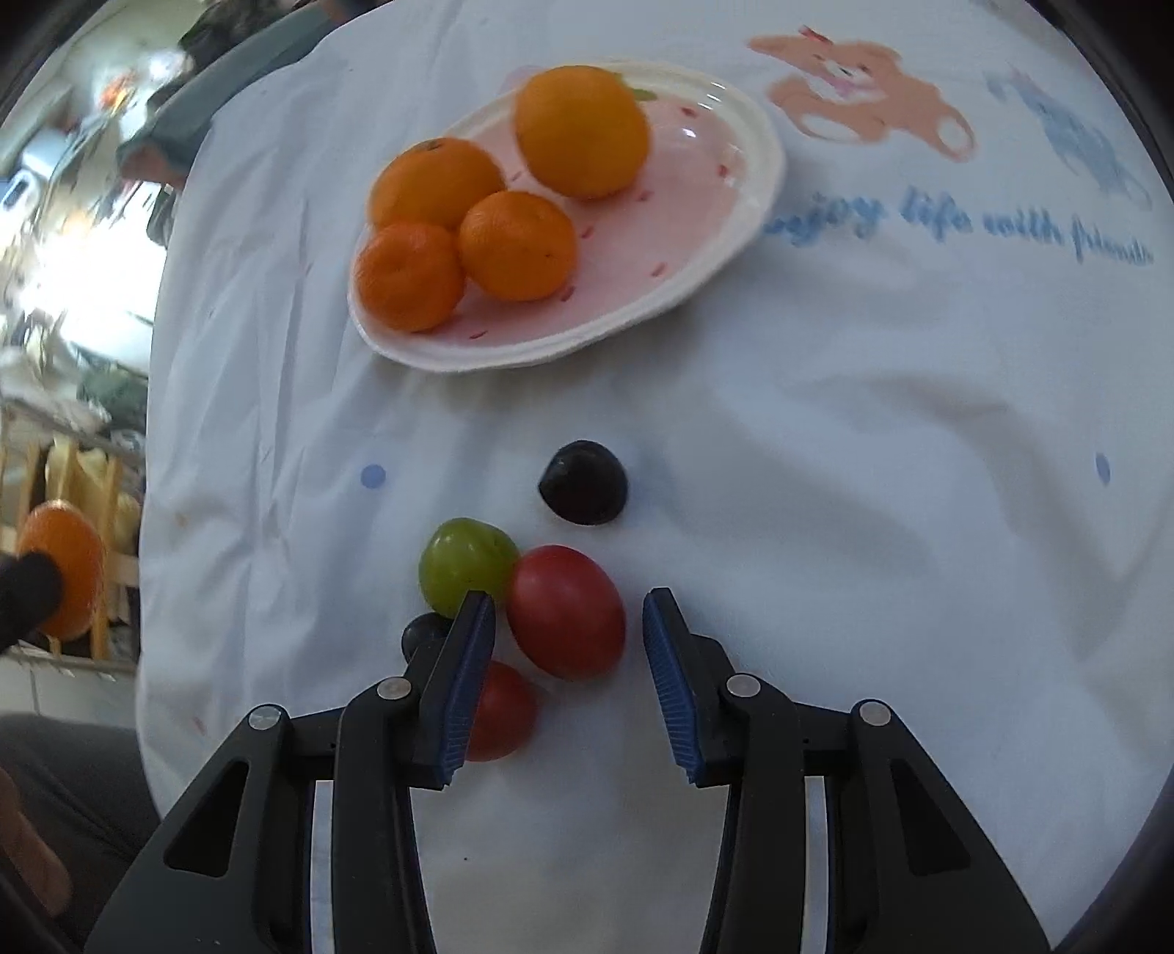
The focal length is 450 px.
Am I right that the red fruit at column 564, row 607 is wider than 5.5cm?
[1] Yes
[2] No
=> [2] No
Using depth, how far is the green grape at column 467, row 555 from the red fruit at column 564, row 607?
[1] 2.4cm
[2] 1.2cm
[3] 1.7cm
[4] 3.5cm
=> [4] 3.5cm
I'm trying to figure out if the white cloth or the plate is closer to the camera. Which?
[1] the plate
[2] the white cloth
=> [2] the white cloth
